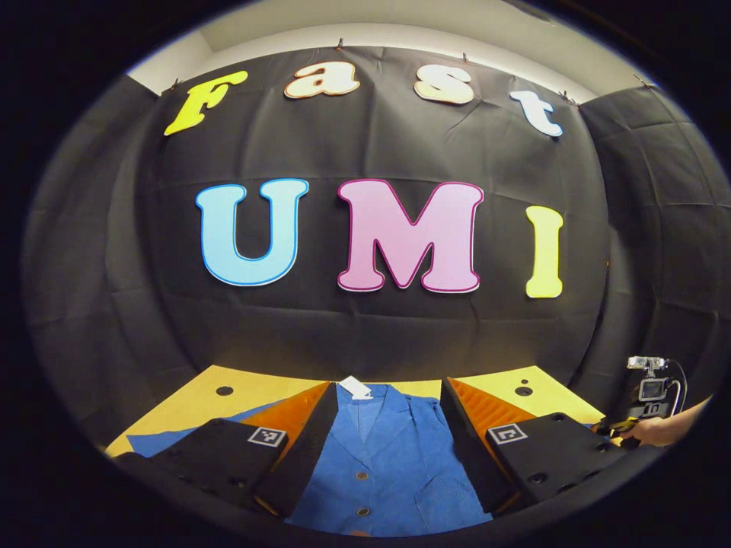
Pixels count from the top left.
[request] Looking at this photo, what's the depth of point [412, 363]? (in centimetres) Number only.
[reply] 69.9
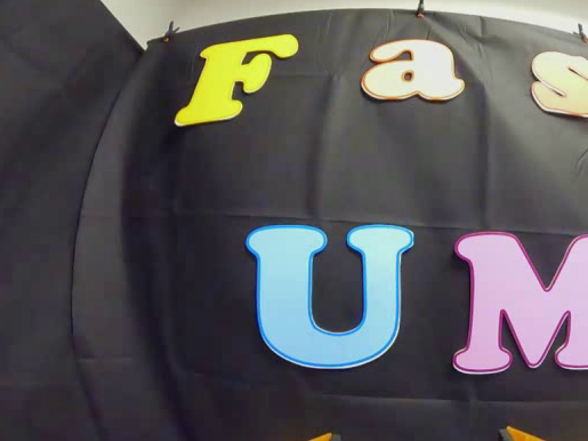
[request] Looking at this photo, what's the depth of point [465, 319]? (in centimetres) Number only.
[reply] 63.7
